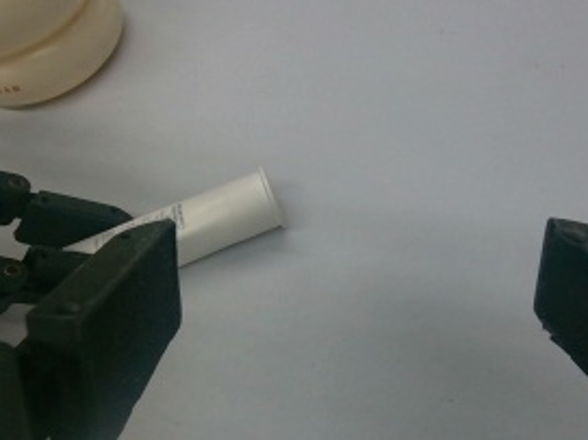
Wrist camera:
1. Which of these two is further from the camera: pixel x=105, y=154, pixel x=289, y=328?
Pixel x=105, y=154
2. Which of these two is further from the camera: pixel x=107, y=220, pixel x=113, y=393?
Pixel x=107, y=220
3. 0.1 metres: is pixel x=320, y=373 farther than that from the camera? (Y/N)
Y
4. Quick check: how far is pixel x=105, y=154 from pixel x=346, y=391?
0.166 metres
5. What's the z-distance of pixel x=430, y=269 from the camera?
0.181 metres
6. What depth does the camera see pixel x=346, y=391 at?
0.165 metres
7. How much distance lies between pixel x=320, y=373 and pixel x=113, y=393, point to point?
0.108 metres
